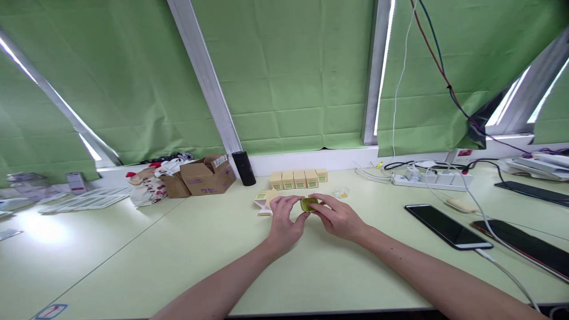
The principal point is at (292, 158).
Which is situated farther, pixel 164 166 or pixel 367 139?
pixel 367 139

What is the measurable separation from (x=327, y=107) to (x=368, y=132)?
0.962ft

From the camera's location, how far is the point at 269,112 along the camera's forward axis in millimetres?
729

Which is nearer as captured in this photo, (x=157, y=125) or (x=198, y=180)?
(x=198, y=180)

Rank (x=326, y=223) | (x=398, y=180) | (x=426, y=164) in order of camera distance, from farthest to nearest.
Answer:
(x=426, y=164) > (x=398, y=180) > (x=326, y=223)

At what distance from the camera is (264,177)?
774mm

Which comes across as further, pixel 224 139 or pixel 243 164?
pixel 224 139

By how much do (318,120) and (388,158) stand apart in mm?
471

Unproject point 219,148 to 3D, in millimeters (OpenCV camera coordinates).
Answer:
(-432, -75, 845)

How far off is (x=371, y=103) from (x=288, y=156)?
0.542m

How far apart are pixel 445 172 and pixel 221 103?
100.2cm

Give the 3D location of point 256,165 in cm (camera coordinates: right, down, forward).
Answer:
(-19.7, 4.9, 78.2)

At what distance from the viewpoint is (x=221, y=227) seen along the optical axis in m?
0.446

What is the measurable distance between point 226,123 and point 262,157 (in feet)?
0.954

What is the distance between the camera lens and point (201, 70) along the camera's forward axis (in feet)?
2.022

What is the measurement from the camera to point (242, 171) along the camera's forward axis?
0.670m

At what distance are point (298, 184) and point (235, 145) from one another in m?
0.454

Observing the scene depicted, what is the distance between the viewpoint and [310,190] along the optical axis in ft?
1.933

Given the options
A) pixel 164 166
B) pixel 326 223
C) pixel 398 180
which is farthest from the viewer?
pixel 164 166

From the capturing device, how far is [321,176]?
25.90 inches

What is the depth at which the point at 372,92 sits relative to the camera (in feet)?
2.195

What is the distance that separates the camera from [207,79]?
24.94 inches

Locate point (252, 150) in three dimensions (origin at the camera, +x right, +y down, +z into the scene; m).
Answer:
(-0.241, -0.063, 0.860)
